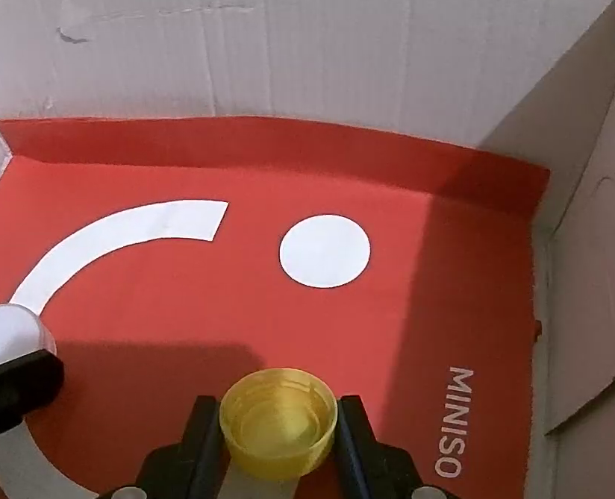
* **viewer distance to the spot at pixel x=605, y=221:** 118 millimeters.
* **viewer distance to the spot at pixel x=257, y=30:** 146 millimeters.
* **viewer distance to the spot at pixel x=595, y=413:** 101 millimeters.
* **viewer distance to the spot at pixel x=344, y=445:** 97 millimeters.
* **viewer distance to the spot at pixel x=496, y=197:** 164 millimeters.
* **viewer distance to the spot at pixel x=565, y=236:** 148 millimeters.
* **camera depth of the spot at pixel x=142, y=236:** 176 millimeters.
